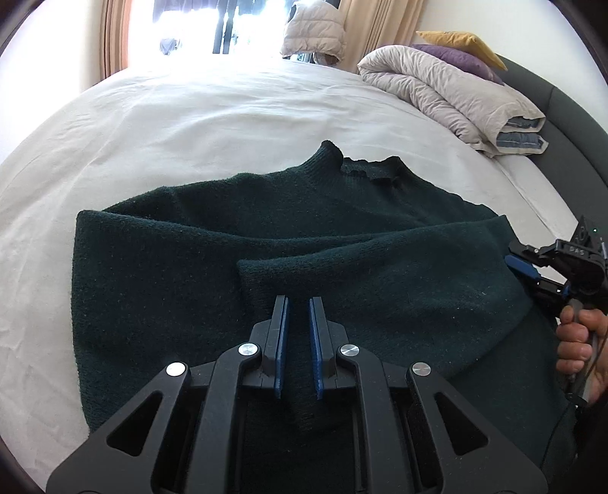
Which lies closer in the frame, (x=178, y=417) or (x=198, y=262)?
(x=178, y=417)

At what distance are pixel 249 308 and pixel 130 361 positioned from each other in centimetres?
7.0

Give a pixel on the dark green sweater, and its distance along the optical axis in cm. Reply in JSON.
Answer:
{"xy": [160, 274], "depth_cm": 10.7}

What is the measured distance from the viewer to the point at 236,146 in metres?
0.237

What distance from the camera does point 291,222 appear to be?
165mm

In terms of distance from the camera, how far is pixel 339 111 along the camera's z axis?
1.357 feet

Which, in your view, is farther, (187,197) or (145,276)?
(187,197)

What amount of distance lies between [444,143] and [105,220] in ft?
2.358

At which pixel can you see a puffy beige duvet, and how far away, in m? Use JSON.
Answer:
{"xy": [448, 87], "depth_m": 0.643}

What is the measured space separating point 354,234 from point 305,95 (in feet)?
1.417

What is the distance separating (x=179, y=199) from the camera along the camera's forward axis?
0.466ft

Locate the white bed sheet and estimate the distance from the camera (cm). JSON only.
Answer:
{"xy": [190, 122], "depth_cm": 26.0}

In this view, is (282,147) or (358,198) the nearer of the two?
(358,198)

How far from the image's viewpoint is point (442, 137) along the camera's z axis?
21.96 inches

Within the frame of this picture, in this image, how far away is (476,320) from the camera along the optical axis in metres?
0.129

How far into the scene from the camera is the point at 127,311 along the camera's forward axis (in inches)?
3.49

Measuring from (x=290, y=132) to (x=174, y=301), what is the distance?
0.853ft

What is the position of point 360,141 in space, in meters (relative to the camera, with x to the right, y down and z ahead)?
(0.096, -0.156, 0.325)

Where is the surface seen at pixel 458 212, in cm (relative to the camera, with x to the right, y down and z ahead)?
(20.0, -3.8, 23.8)

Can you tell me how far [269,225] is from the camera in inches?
6.20

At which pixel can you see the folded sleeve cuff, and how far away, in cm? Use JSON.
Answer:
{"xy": [258, 270], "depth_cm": 12.4}
